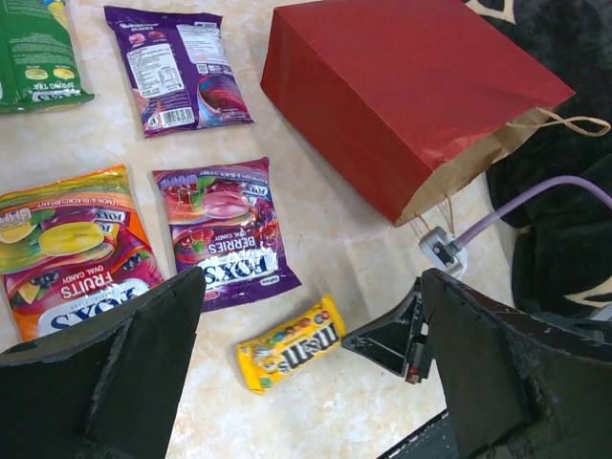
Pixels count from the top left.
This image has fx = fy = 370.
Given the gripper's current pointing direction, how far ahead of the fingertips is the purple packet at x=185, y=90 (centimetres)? 31.8
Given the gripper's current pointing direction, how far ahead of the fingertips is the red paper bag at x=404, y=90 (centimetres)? 29.1
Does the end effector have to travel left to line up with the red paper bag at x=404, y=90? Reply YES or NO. NO.
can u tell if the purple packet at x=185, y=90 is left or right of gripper left
